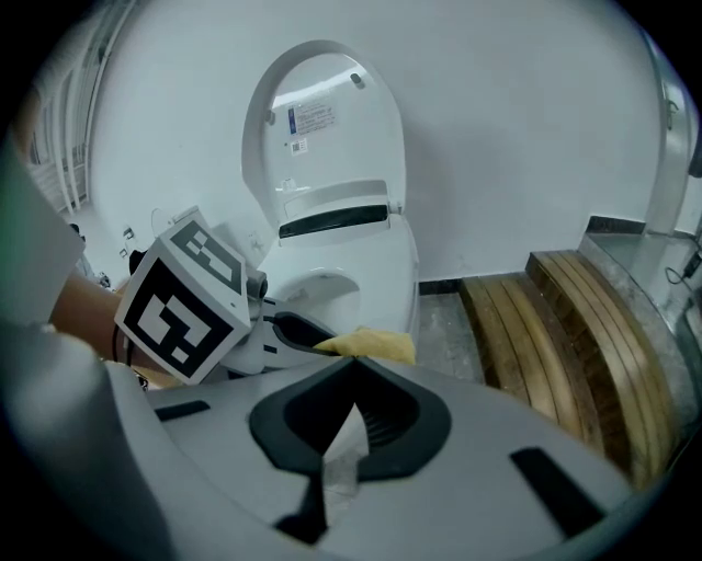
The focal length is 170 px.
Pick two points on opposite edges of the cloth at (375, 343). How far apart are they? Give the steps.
Actual size ~ 8.7 cm
Edges: (330, 338), (414, 349)
Size in pixels = sqrt((414 - 330)**2 + (349 - 338)**2) = 85 px
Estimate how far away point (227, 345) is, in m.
0.07
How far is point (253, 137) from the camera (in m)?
0.35
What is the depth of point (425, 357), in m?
0.56
